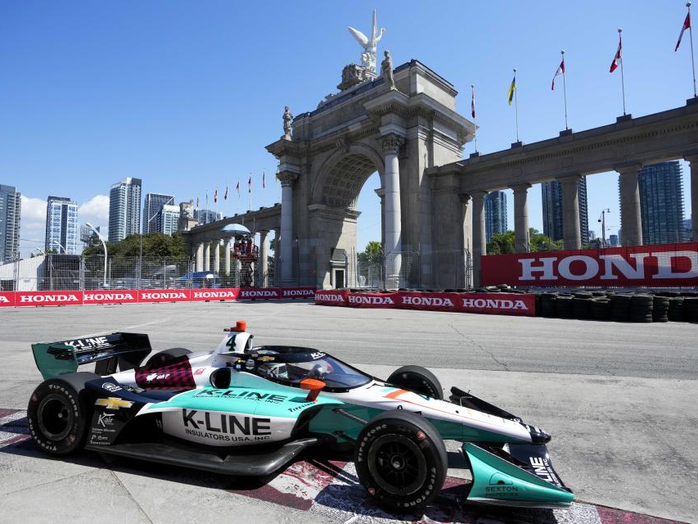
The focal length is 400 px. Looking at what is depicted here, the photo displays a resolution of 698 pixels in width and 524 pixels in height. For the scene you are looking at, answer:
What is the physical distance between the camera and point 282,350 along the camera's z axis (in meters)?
4.71

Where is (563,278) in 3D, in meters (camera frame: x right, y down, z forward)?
(12.44, 0.97, 23.48)

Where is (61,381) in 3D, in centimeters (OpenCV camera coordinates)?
(-317, 132, 445)

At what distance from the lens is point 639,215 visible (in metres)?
23.7

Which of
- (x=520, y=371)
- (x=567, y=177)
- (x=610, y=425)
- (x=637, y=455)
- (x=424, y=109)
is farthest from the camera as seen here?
(x=424, y=109)

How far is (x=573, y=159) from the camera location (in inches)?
1043

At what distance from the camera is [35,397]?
448cm

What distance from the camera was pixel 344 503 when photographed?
135 inches

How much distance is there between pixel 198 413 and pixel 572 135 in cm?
2884

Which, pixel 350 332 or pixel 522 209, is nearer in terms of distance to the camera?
pixel 350 332

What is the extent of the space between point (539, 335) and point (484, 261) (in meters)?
14.8

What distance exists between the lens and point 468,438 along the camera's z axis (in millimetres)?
3709

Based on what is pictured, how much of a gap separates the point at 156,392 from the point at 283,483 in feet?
5.92

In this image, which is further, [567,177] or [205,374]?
[567,177]

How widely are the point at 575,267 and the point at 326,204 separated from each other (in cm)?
2400

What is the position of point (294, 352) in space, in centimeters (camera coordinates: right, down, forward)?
(-61, 103, 459)

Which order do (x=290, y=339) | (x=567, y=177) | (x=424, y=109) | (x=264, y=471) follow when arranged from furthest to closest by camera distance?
(x=424, y=109) → (x=567, y=177) → (x=290, y=339) → (x=264, y=471)

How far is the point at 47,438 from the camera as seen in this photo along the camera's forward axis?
4410 mm

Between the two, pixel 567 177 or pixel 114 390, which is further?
pixel 567 177

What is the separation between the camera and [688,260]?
19.9 metres

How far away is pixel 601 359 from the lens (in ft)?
29.0

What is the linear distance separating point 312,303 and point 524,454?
27.2 m

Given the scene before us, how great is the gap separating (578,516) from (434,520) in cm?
112
